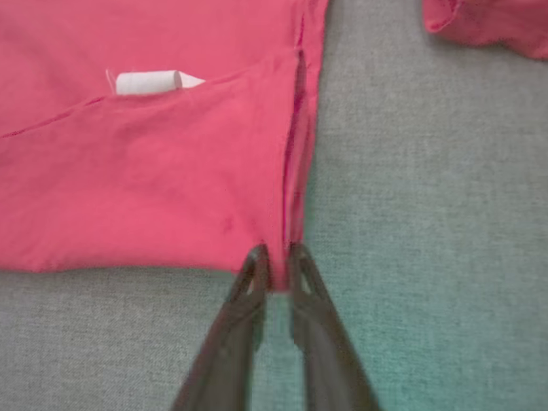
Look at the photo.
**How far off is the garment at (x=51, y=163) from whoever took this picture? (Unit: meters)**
Depth: 0.150 meters.

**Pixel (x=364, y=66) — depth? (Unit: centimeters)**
Close to 16.0 centimeters.

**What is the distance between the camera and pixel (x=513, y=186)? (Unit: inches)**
Roughly 5.1 inches from the viewpoint.

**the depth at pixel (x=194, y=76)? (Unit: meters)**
Looks like 0.163 meters.

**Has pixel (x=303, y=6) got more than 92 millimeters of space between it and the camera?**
Yep.

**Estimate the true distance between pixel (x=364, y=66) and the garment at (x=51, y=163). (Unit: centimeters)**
I'd say 15.5 centimeters.

